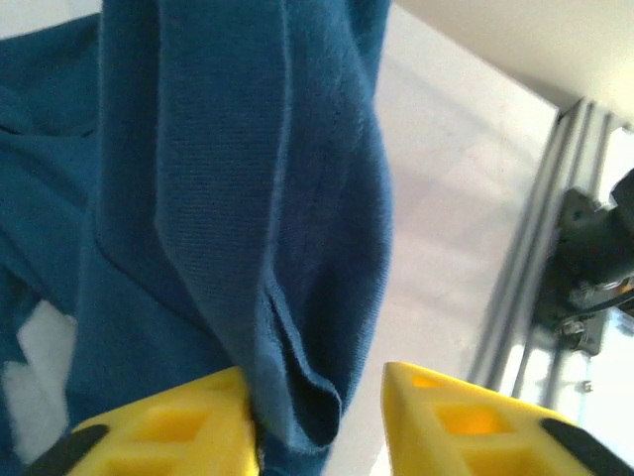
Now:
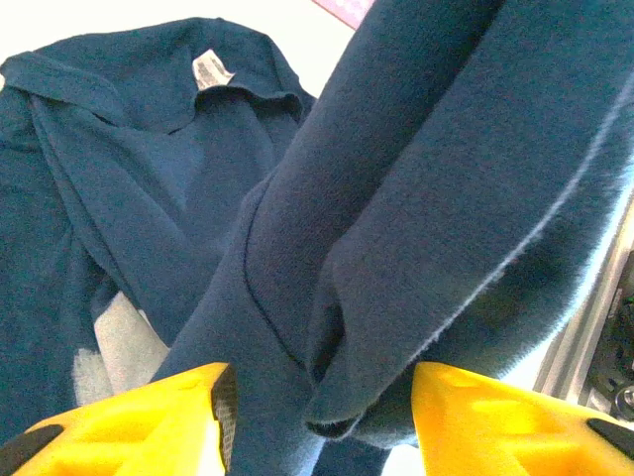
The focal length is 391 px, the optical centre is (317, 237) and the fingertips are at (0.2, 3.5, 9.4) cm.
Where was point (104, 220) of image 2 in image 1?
[19, 231]
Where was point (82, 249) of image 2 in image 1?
[0, 264]
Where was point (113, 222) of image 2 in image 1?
[28, 232]
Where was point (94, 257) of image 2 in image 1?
[12, 269]
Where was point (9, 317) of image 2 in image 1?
out of view
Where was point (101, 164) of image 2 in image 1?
[13, 175]
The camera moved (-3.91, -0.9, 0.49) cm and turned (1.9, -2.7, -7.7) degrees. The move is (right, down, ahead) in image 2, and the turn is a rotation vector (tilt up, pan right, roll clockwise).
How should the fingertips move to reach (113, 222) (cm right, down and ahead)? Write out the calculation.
In image 1: (28, 232)
Lens distortion: small
With the camera's turn undone = (28, 232) rotated by (-1.9, 2.7, 7.7) degrees = (58, 209)
Shift in x = 58 - 113 = -55 px
Pixels from centre = 58 - 317 = -259 px
Depth = (focal length * move right - pixels from centre * move ahead) / shift = (391 * (-3.91) - (-259) * 0.49) / (-55) = (-1528.81 - (-126.91)) / (-55) = -1401.9 / (-55) = 25.5 cm
Right of the camera = (x - centre x) * depth / focal length = (113 - 317) * 25.5 / 391 = -13.3 cm
Down from the camera = (y - centre y) * depth / focal length = (222 - 237) * 25.5 / 391 = -1.0 cm
From the fingertips = (right, down, depth) - fingertips = (-13.3, -1.0, 25.5) - (0.2, 3.5, 9.4) = (-13.5, -4.5, 16.1) cm
Would the fingertips close on that exact spot? no
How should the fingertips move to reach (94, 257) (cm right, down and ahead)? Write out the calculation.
In image 1: (12, 269)
Lens distortion: small
With the camera's turn undone = (12, 269) rotated by (-1.9, 2.7, 7.7) degrees = (38, 242)
Shift in x = 38 - 94 = -56 px
Pixels from centre = 38 - 317 = -279 px
Depth = (focal length * move right - pixels from centre * move ahead) / shift = (391 * (-3.91) - (-279) * 0.49) / (-56) = (-1528.81 - (-136.71)) / (-56) = -1392.1 / (-56) = 24.9 cm
Right of the camera: about -14.4 cm
Down from the camera: about 1.3 cm
From the fingertips = (right, down, depth) - fingertips = (-14.4, 1.3, 24.9) - (0.2, 3.5, 9.4) = (-14.6, -2.2, 15.5) cm
Would the fingertips close on that exact spot? no
